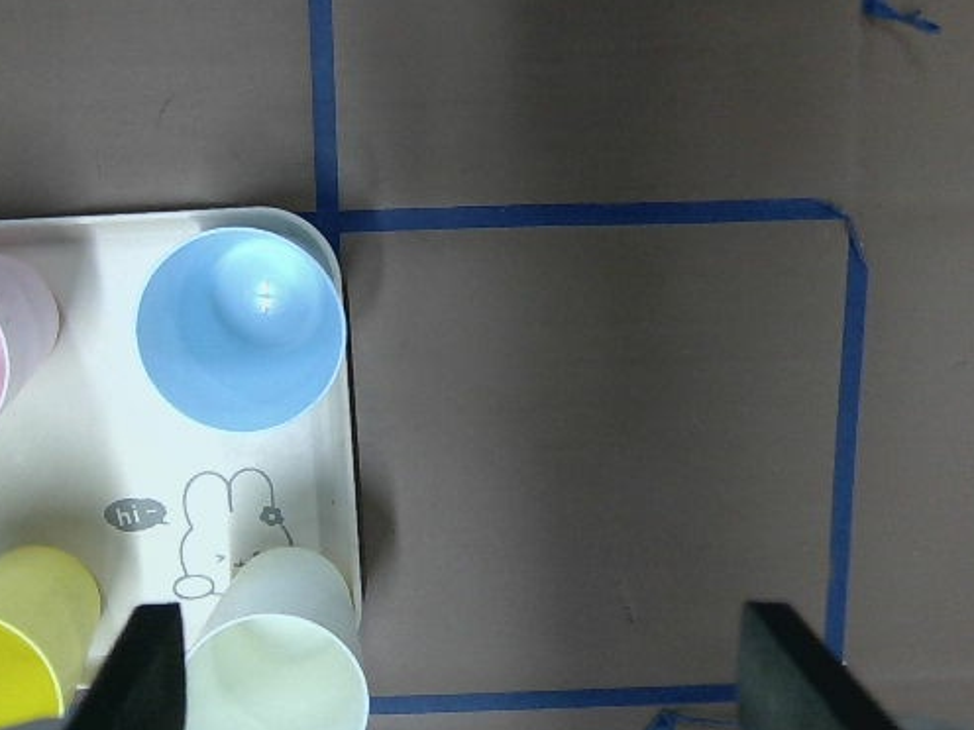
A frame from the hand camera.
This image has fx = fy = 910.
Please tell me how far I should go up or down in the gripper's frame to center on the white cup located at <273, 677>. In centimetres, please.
down by 15.0 centimetres
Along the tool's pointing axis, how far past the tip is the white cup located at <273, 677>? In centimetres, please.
approx. 24.7 centimetres
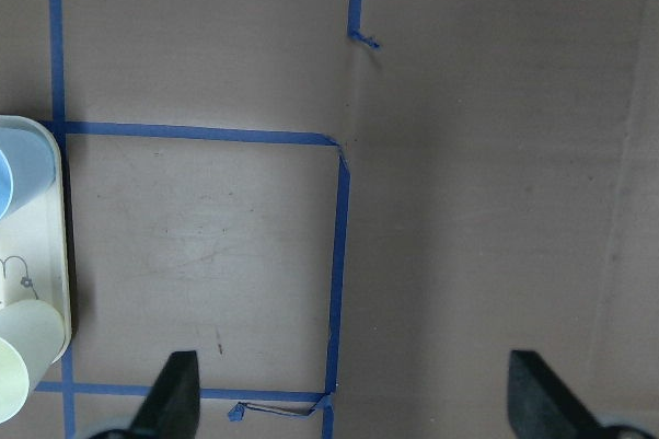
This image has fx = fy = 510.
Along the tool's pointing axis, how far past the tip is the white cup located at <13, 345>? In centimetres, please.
approx. 20.1 centimetres
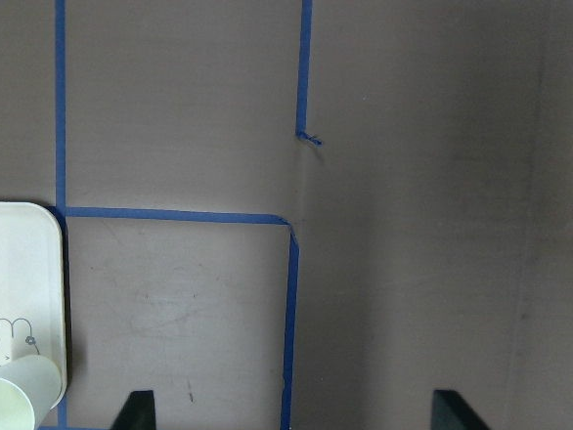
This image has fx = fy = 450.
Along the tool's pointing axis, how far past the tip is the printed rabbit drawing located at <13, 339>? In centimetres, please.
approx. 31.0 centimetres
